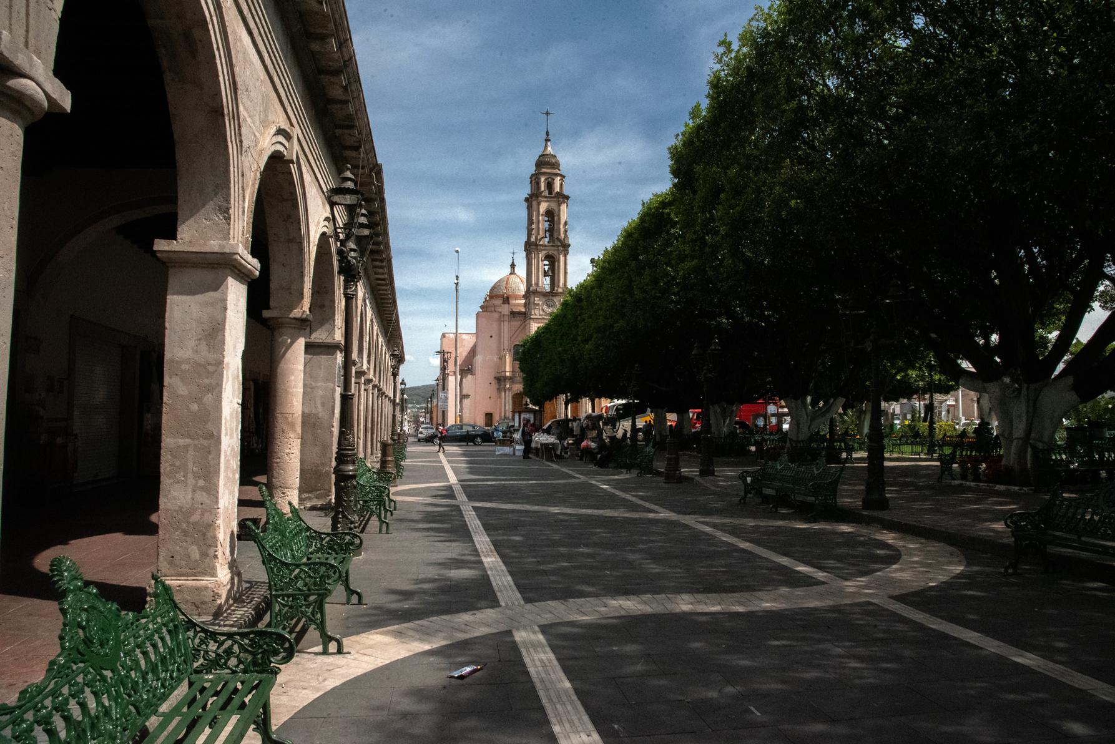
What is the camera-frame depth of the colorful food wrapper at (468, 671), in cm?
513.3
